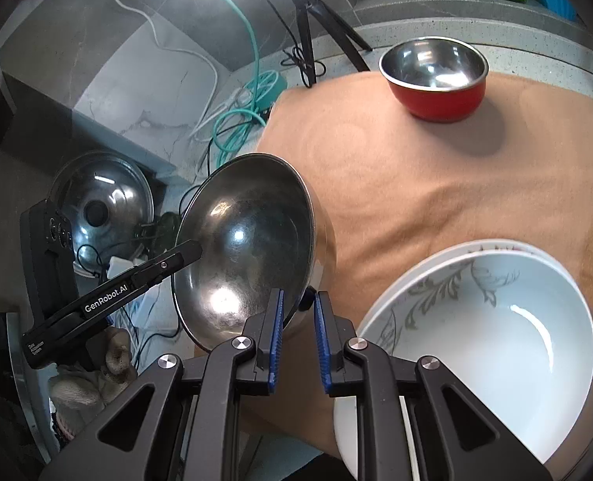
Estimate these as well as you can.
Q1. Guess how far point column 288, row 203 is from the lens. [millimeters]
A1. 170 mm

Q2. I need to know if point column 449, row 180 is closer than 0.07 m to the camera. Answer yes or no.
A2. No

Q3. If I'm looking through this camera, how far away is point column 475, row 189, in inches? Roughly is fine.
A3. 6 in

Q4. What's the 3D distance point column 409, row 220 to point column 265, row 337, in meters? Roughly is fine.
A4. 0.15 m

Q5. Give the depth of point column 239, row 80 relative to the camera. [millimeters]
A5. 504 mm

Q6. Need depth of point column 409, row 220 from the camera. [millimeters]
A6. 184 mm

